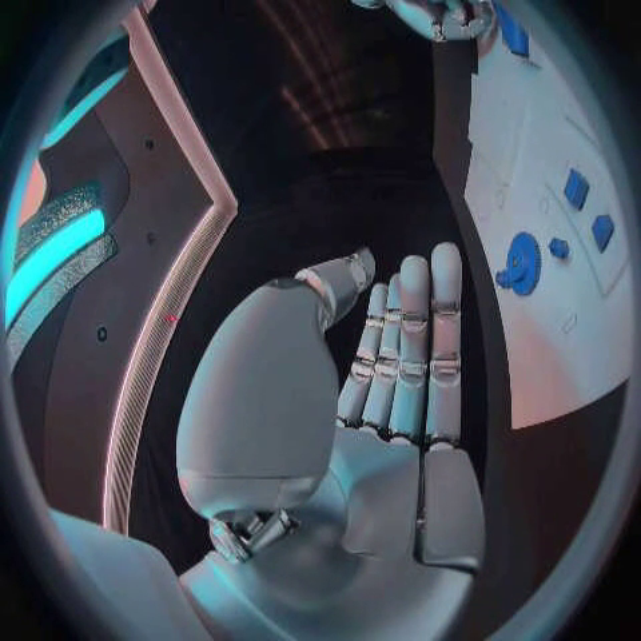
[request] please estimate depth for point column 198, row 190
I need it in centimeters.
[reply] Depth: 137.1 centimeters.
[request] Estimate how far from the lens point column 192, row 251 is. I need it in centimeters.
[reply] Around 131.1 centimeters.
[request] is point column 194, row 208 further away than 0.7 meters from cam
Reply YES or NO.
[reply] YES
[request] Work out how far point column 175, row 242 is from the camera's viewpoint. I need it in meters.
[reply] Its depth is about 1.234 meters.
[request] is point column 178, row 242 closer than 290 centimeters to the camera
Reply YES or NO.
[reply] YES
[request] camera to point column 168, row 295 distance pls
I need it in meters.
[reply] The camera is 1.133 meters from point column 168, row 295.
